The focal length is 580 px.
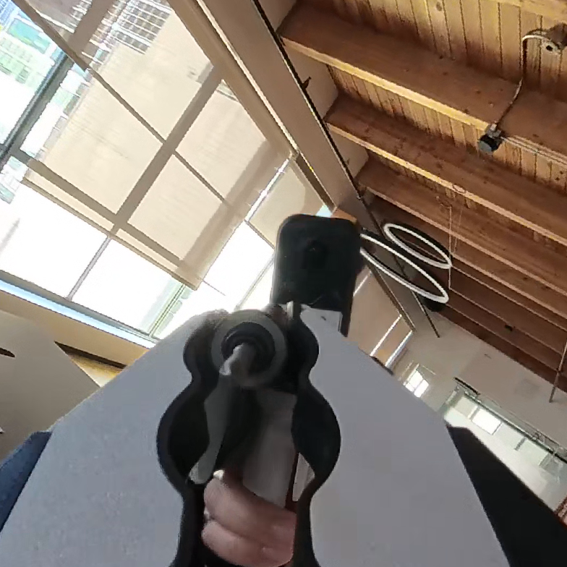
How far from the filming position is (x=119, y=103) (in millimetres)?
4548

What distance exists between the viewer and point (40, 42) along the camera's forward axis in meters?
3.908

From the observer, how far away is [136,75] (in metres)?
4.537

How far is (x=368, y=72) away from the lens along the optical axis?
4573mm
